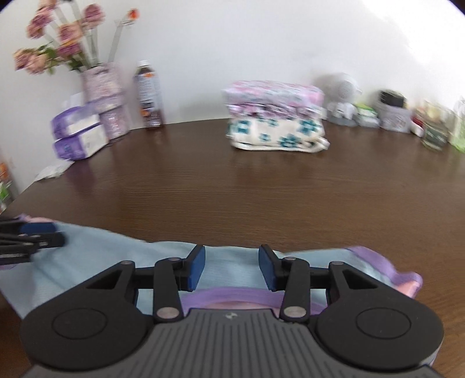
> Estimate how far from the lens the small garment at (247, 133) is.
14.4 inches
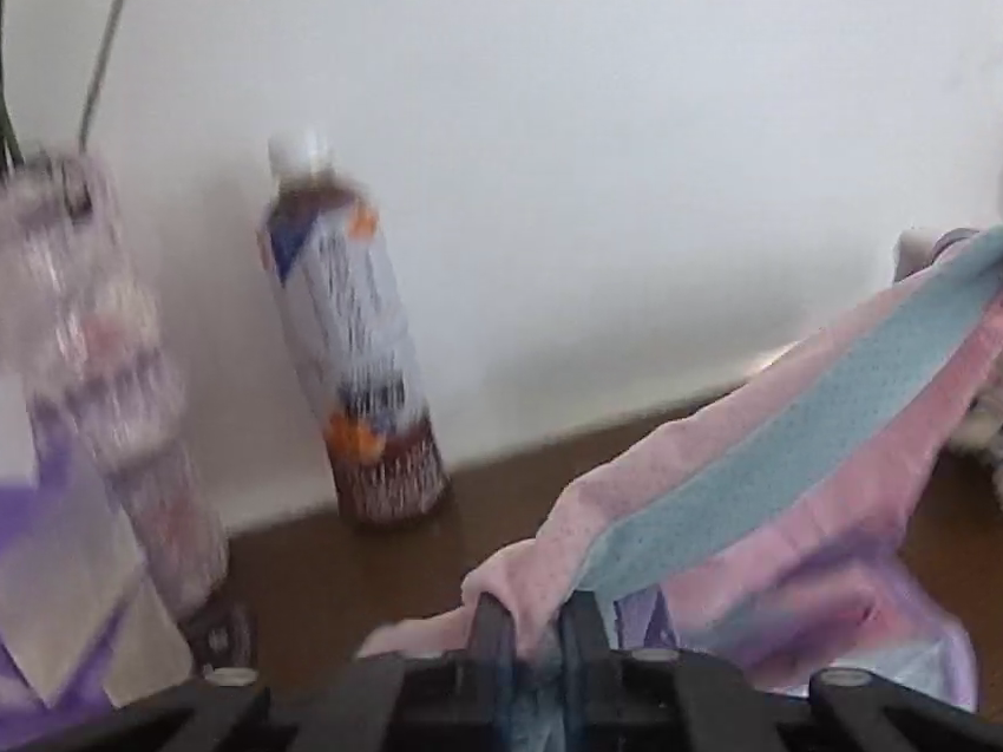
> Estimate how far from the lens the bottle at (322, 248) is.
16.0 inches
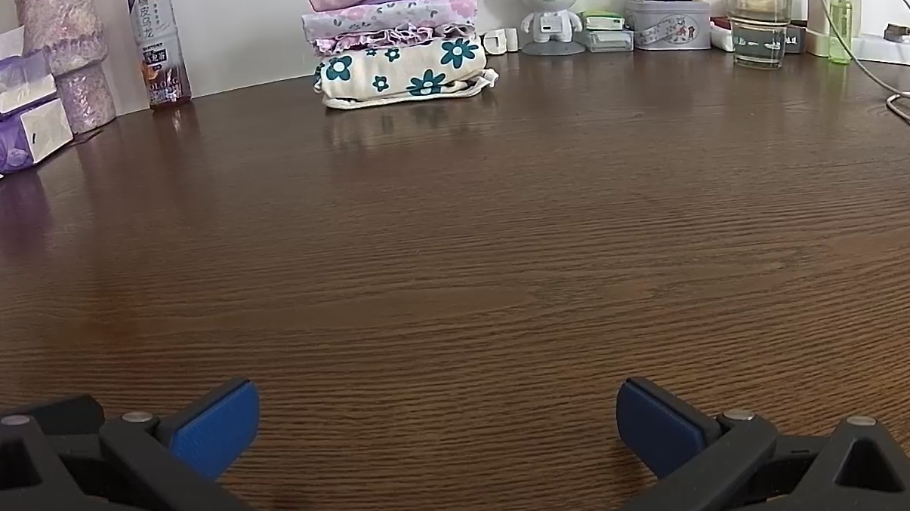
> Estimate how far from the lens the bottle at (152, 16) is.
25.5 inches
